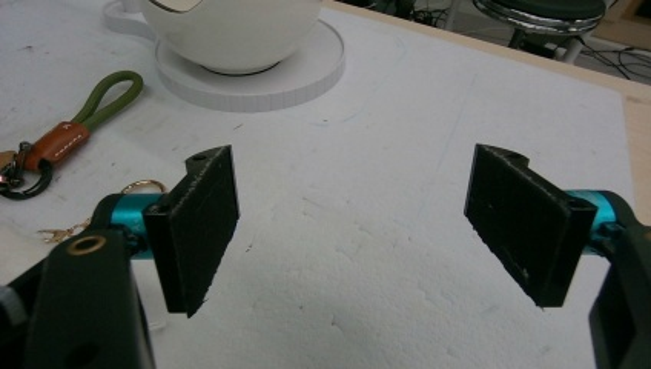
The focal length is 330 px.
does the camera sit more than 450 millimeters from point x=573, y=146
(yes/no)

No.

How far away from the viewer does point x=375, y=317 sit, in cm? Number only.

15.4

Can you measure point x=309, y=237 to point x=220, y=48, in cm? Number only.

14.2

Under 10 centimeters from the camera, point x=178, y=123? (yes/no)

No.

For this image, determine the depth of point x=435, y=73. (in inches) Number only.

12.2

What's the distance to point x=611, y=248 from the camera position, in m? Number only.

0.073

